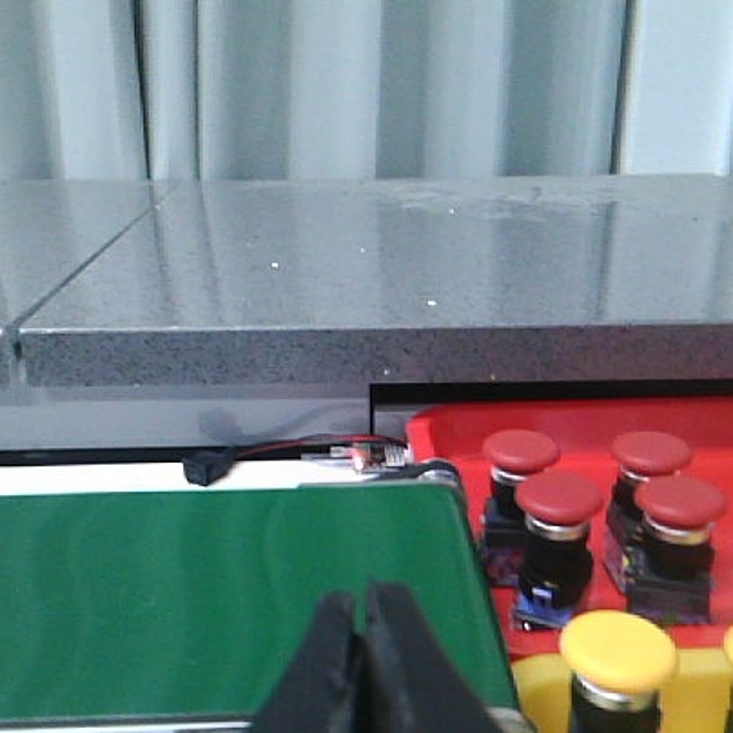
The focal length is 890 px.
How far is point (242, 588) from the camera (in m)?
0.345
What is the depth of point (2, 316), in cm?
57.7
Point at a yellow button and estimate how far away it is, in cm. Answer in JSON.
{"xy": [612, 648], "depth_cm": 29.7}
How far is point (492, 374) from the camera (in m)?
0.571
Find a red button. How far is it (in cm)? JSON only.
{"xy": [556, 498], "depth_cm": 39.2}
